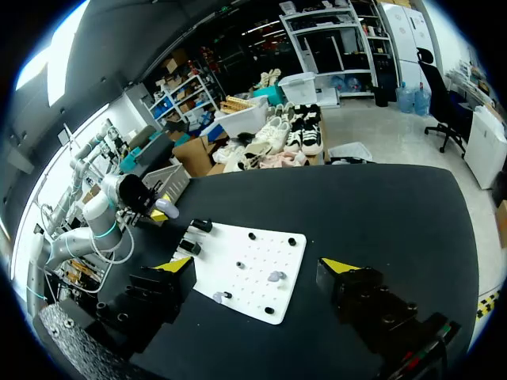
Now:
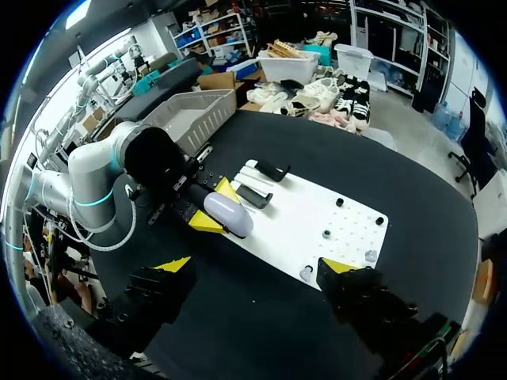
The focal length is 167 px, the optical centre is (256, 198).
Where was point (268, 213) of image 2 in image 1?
[202, 257]
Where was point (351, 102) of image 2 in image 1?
[299, 132]
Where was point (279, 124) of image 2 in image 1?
[220, 183]
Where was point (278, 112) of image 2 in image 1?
[235, 167]
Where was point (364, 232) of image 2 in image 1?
[277, 256]
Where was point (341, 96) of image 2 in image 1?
[290, 130]
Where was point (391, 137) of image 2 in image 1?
[363, 145]
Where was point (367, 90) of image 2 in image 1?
[316, 113]
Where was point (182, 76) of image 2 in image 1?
[158, 151]
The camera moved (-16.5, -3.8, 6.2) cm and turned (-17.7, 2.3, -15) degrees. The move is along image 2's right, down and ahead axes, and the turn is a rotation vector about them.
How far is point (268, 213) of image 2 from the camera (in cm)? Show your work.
In image 1: (202, 257)
Lens distortion: too large to triangulate
Estimated depth ≈ 28.0 cm
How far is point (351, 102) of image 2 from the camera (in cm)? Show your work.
In image 1: (299, 132)
Lens distortion: too large to triangulate
Estimated depth ≈ 65.7 cm
